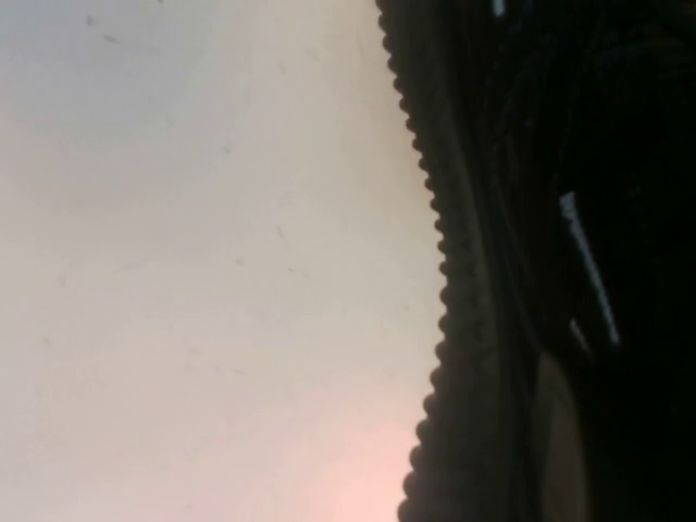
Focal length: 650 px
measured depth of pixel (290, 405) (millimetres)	334
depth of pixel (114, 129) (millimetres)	296
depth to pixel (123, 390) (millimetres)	308
